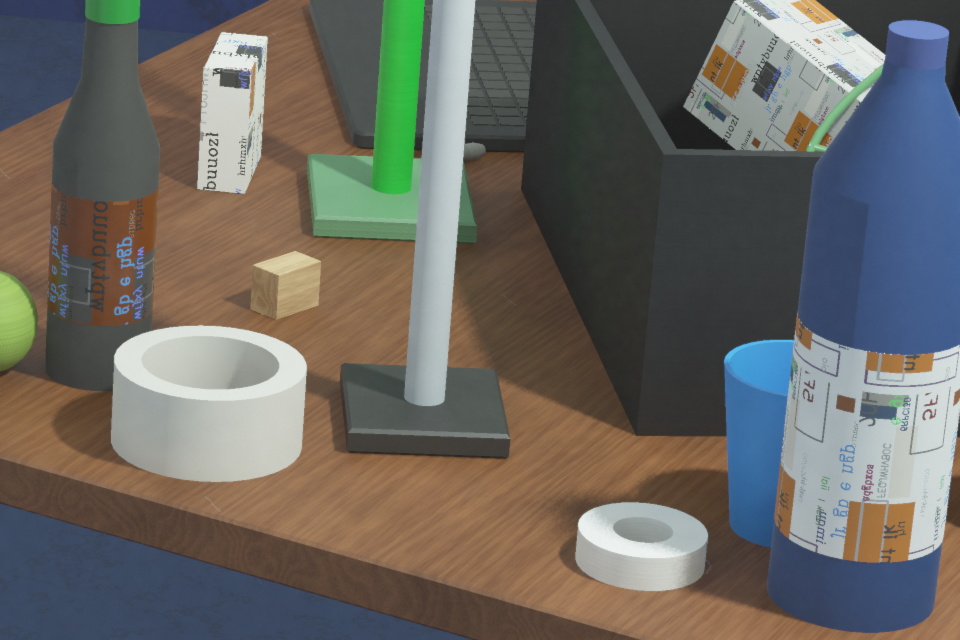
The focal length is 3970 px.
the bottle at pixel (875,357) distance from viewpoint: 7 ft
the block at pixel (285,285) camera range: 8 ft
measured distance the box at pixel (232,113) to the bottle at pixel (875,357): 2 ft
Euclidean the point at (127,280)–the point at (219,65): 1 ft
